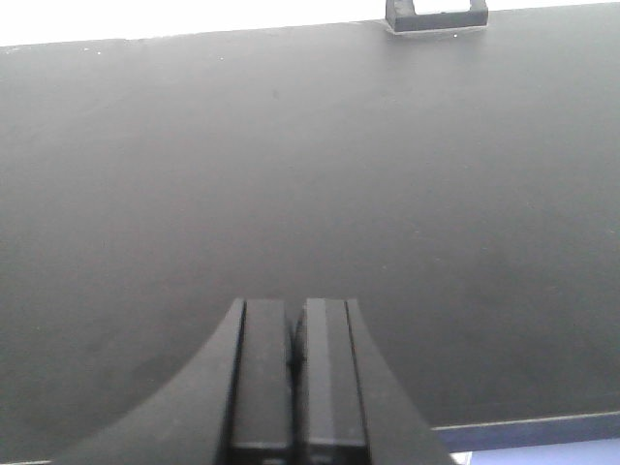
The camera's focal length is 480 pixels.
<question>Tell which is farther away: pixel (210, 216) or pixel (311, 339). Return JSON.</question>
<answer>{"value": "pixel (210, 216)"}</answer>
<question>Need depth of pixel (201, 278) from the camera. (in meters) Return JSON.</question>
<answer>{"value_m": 0.331}</answer>
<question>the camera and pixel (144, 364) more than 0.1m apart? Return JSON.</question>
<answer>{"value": true}</answer>
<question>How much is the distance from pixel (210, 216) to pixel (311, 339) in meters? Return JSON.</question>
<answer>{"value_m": 0.304}</answer>
